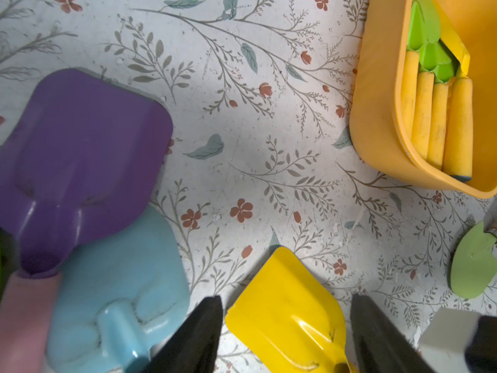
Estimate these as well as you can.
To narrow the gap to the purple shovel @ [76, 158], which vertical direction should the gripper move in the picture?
up
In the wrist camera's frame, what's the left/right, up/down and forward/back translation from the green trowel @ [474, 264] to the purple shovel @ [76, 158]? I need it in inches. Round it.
14 in to the left, 4 in up, 7 in back
